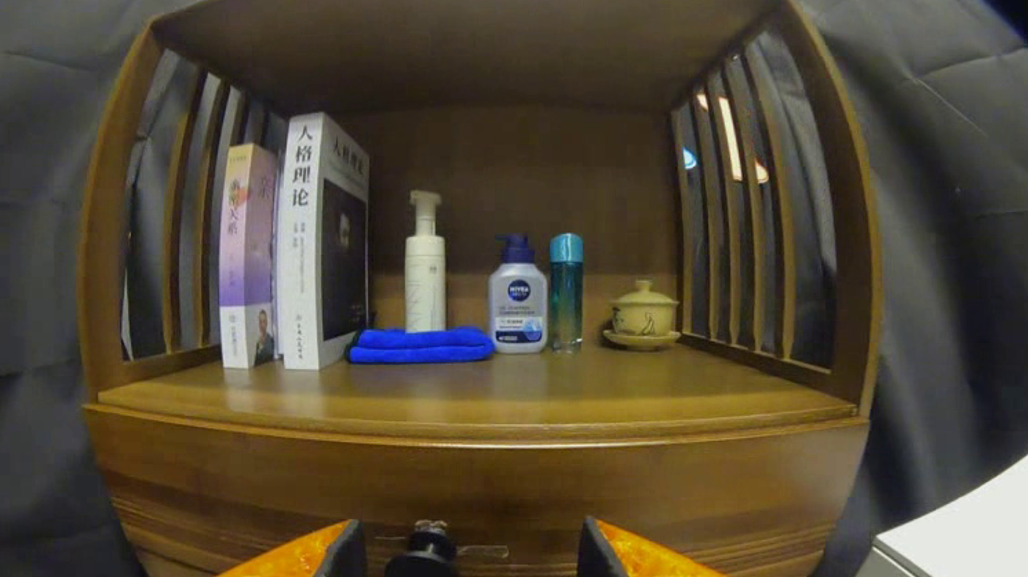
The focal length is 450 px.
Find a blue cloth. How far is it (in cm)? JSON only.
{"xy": [383, 343], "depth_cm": 40.8}
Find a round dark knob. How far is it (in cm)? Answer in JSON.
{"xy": [420, 570], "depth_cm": 18.4}
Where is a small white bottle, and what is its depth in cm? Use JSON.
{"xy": [426, 251], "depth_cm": 45.8}
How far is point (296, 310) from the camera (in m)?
0.365
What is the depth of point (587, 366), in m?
0.389
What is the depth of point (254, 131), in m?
0.432
